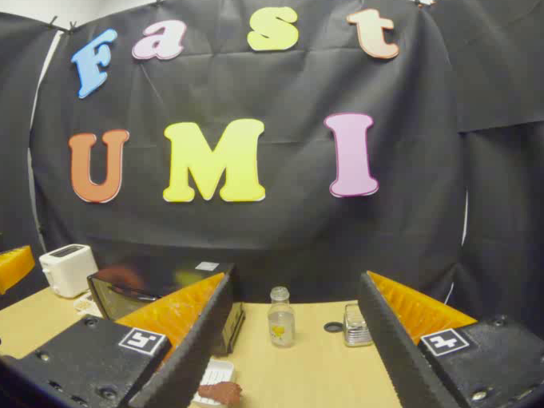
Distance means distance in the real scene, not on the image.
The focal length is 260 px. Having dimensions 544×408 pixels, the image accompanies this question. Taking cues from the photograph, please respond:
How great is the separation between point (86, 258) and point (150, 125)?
60.4 centimetres

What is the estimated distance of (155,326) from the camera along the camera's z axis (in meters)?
0.091

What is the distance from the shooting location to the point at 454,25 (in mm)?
560

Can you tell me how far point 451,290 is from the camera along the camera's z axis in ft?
2.655

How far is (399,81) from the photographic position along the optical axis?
74.3 centimetres

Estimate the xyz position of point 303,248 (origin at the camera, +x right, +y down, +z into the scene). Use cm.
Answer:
(10.5, 17.1, 84.0)

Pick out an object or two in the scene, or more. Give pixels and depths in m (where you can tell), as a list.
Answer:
- small white tray (216,374)
- bottle (280,318): 0.520 m

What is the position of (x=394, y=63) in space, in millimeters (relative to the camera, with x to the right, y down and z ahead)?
(460, -599, 753)

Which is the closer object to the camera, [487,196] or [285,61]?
[487,196]

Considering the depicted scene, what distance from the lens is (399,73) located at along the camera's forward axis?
0.740 meters

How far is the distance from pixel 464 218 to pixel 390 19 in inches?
39.40

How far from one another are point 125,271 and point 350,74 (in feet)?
3.292

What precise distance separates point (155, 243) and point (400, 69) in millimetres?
1164

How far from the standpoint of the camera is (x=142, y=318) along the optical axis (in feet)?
0.314

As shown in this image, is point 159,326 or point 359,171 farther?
point 359,171

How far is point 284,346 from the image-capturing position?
514 millimetres

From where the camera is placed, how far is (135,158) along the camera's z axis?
2.742 feet

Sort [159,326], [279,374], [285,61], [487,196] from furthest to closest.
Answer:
1. [285,61]
2. [487,196]
3. [279,374]
4. [159,326]
